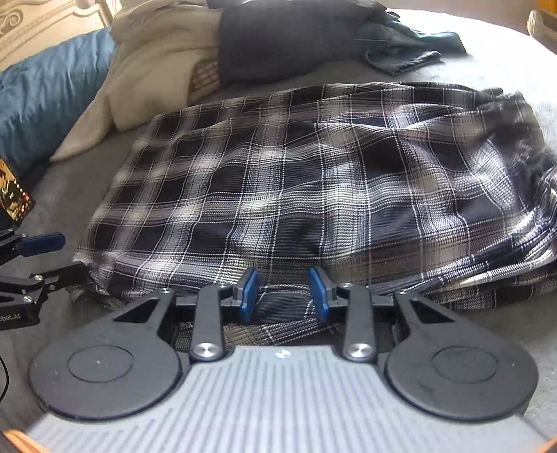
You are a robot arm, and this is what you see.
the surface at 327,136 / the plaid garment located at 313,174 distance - 0.041 m.
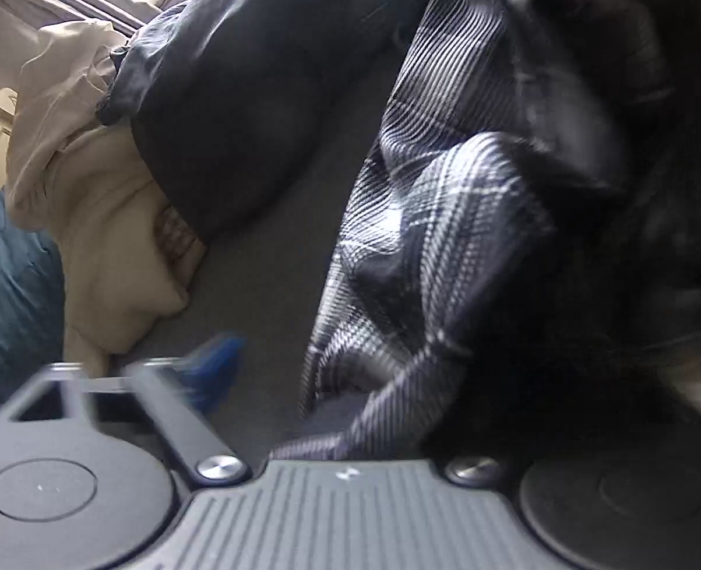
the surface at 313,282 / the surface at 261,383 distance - 0.074 m.
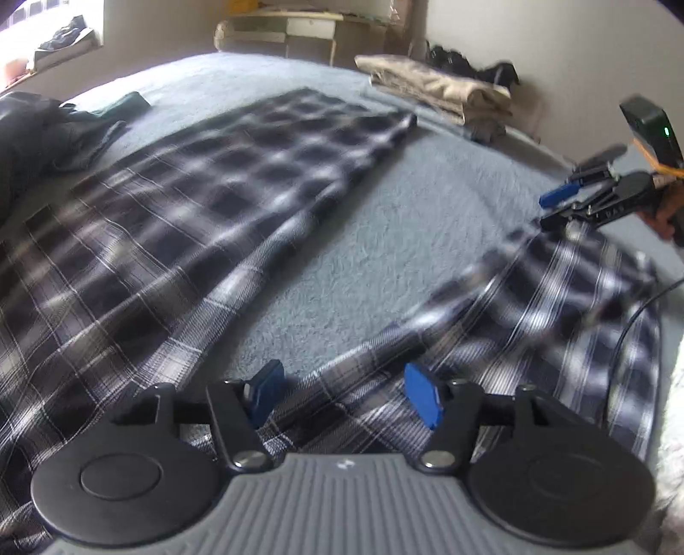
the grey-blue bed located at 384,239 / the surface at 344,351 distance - 0.102 m.
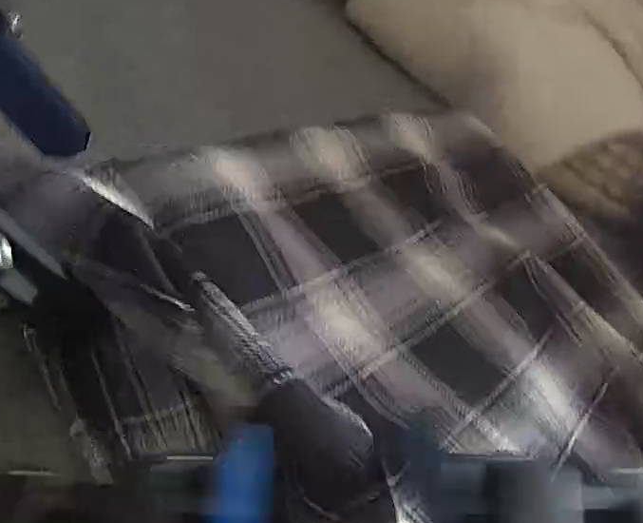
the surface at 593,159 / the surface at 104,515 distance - 0.359 m.
